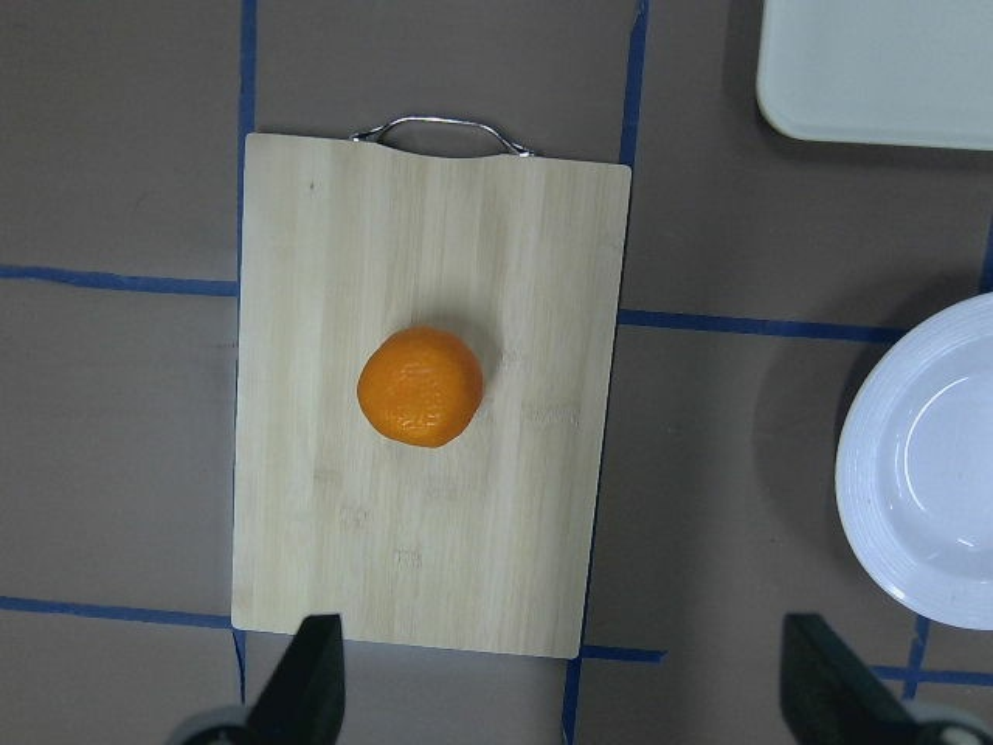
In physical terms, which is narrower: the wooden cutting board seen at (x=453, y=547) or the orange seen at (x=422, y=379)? The orange
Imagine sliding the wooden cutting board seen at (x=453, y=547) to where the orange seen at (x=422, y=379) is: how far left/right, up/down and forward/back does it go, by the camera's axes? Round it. 1 centimeter to the left / 11 centimeters up / 9 centimeters back
